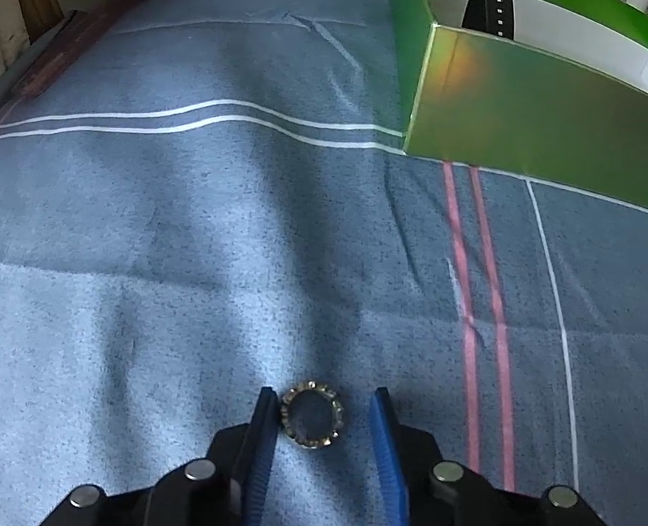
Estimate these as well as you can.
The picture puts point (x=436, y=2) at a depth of 26.2 cm.
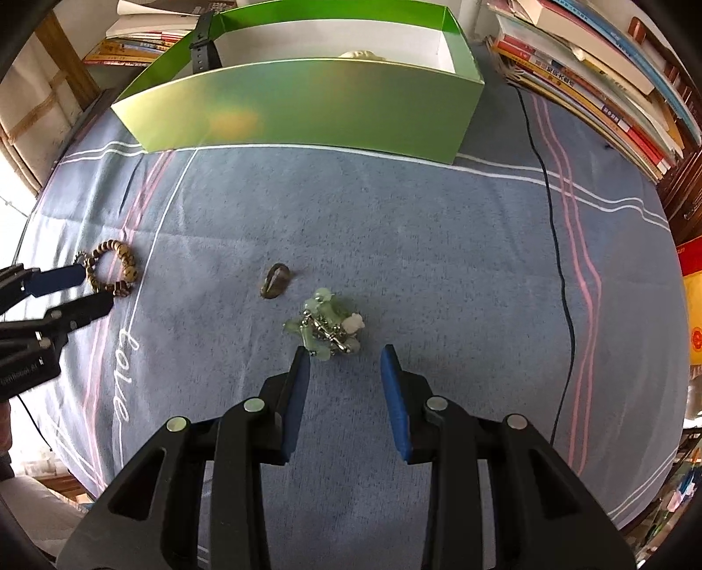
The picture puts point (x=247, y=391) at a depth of 13.0 cm.
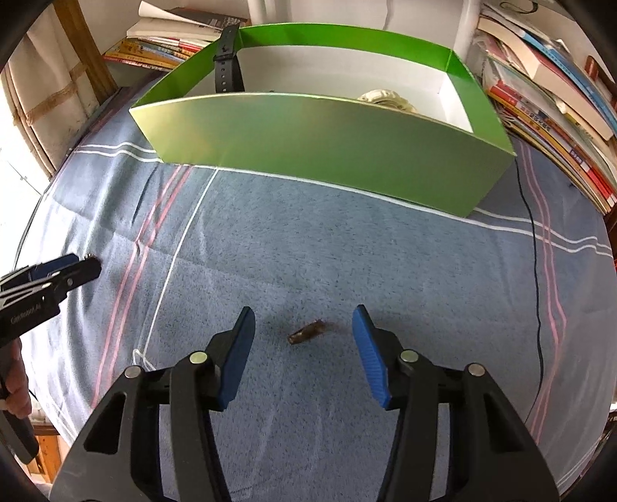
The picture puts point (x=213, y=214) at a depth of 16.5 cm.
